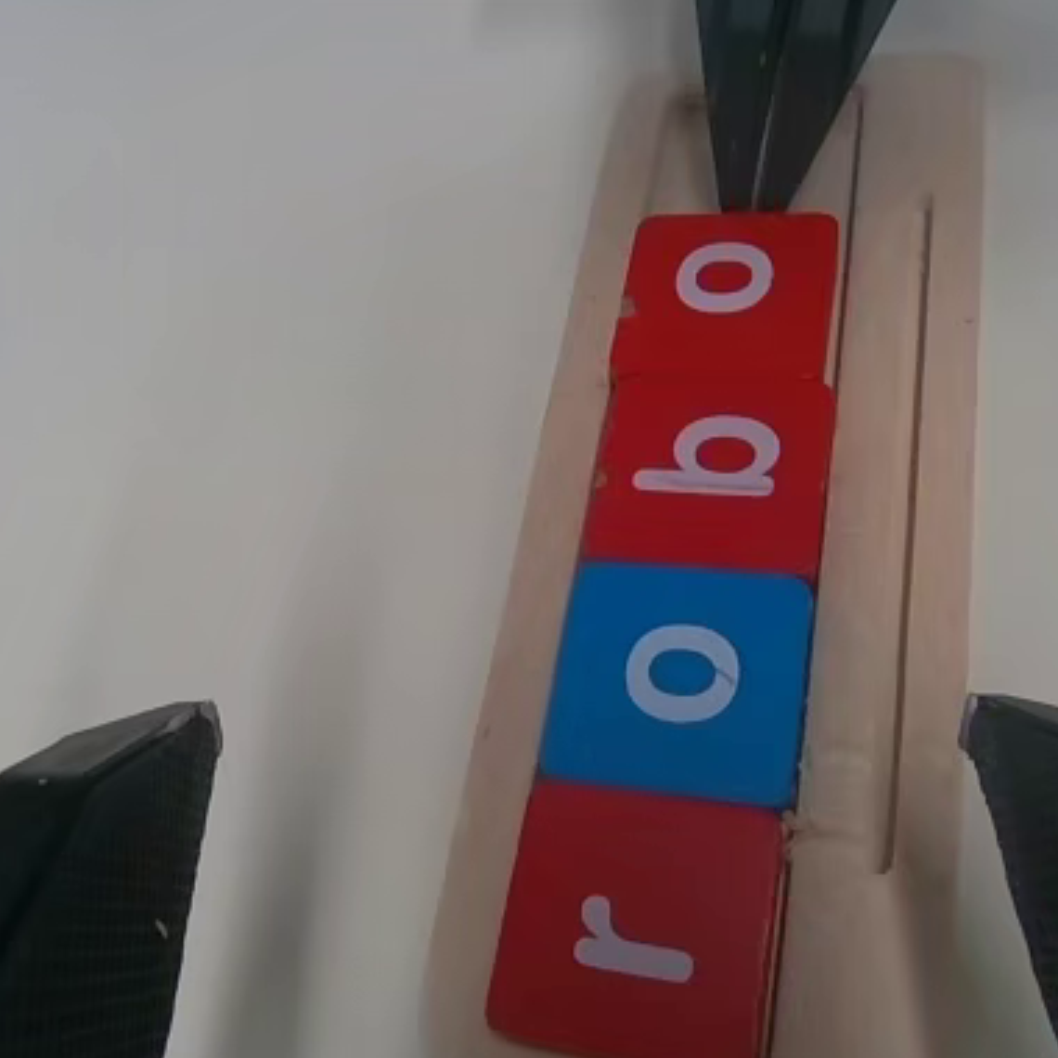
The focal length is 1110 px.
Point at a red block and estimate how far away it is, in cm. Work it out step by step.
Pixel: (638, 928)
Opposite edges: (505, 913), (776, 952)
Apparent size = sqrt((776 - 505)**2 + (952 - 913)**2) = 274 px
Physical size ~ 2.8 cm
Depth = focal length * physical size / apparent size = 1110 * 2.8 / 274 = 11.3 cm
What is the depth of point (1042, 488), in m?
0.14
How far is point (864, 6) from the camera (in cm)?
14.2
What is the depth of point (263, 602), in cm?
16.4
